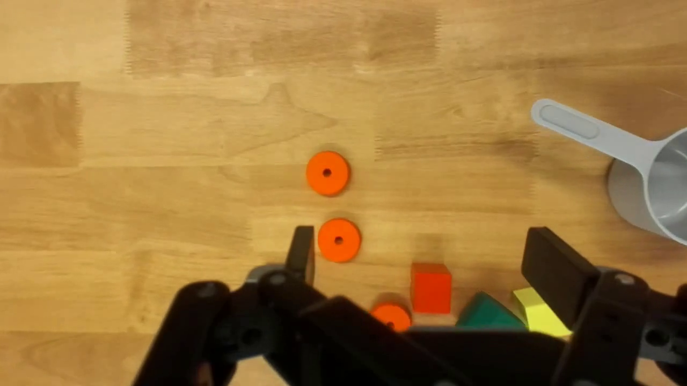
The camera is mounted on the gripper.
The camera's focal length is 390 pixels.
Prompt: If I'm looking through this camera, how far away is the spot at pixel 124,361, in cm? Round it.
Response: It's roughly 37 cm from the lens.

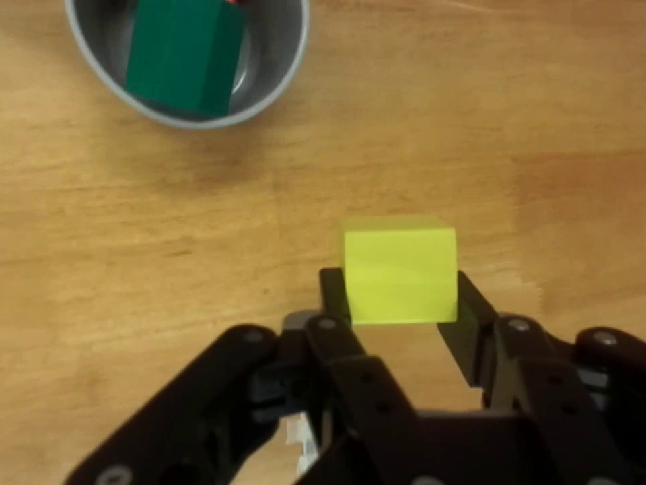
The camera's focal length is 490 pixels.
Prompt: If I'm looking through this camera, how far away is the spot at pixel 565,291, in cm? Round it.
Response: It's roughly 32 cm from the lens.

